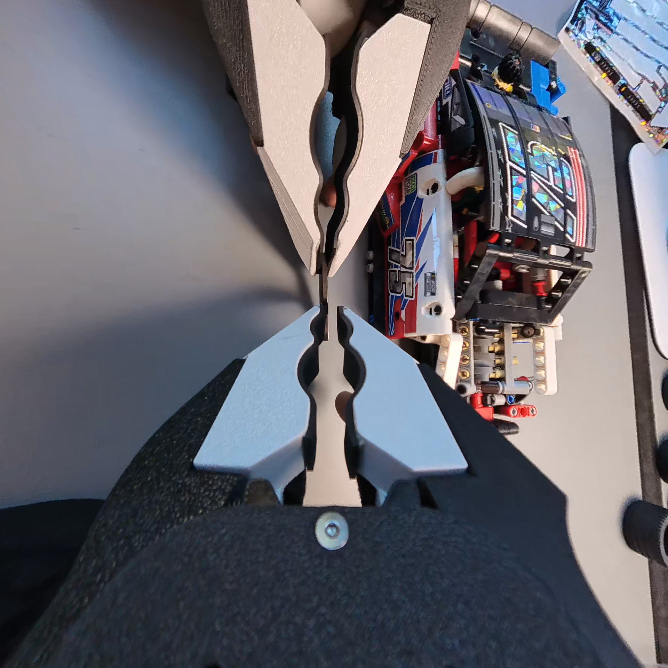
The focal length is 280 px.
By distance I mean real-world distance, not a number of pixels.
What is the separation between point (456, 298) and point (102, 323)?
6.72 inches

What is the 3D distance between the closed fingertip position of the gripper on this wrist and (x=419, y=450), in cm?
9.8

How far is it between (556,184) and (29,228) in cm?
24.7

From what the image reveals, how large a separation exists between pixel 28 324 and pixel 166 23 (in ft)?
0.560

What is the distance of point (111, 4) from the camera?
0.468ft

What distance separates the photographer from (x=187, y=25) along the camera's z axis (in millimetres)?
154

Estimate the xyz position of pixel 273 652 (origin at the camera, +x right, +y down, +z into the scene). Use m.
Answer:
(-0.008, 0.043, 0.037)

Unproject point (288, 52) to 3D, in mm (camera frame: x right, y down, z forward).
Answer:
(-15, -95, 95)

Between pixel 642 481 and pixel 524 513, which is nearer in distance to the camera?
pixel 524 513

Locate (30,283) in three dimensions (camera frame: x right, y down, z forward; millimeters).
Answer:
(-134, -22, 124)

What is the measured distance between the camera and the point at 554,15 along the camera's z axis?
265 millimetres

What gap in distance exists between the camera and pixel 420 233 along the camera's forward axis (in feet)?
0.482

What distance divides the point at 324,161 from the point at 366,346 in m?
0.134

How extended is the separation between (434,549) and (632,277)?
36.7 cm

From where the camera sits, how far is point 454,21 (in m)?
0.100

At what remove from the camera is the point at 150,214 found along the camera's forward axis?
0.141 m

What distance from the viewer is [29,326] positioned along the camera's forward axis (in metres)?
0.122

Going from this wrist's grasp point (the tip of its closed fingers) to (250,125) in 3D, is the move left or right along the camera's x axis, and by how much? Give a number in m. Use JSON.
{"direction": "left", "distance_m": 0.031}

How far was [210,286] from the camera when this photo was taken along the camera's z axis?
148mm

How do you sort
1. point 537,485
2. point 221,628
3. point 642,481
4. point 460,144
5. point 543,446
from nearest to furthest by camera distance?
point 221,628 → point 537,485 → point 460,144 → point 543,446 → point 642,481

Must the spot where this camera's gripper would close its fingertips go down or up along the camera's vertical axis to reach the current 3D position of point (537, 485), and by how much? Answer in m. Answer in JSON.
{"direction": "down", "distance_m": 0.047}

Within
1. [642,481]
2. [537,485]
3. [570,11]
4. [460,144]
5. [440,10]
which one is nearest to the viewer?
[537,485]

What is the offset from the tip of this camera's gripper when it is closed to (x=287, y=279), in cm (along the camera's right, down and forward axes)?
(-2.7, -1.7, 0.9)

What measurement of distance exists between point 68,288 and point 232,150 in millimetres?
108

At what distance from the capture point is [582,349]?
24.0 centimetres

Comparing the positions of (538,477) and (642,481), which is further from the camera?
(642,481)

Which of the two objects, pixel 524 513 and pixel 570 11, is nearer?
pixel 524 513
